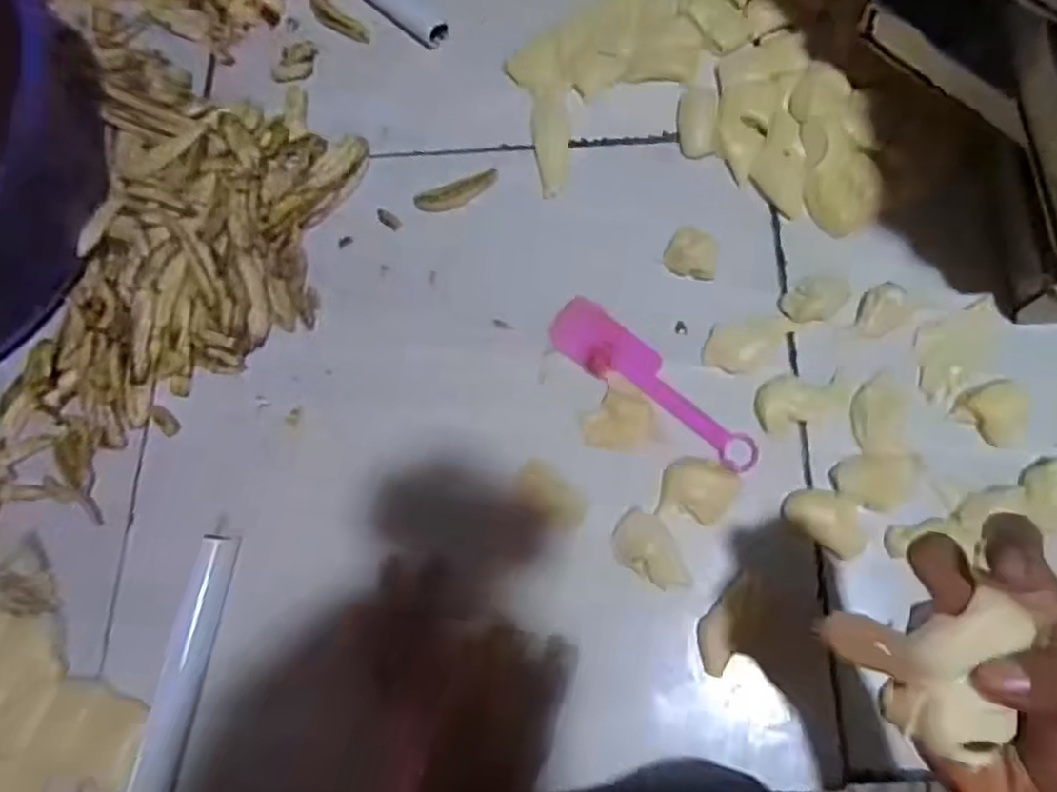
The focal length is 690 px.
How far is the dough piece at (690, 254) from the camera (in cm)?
54.4
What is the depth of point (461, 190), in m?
0.571
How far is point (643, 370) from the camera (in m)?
0.520
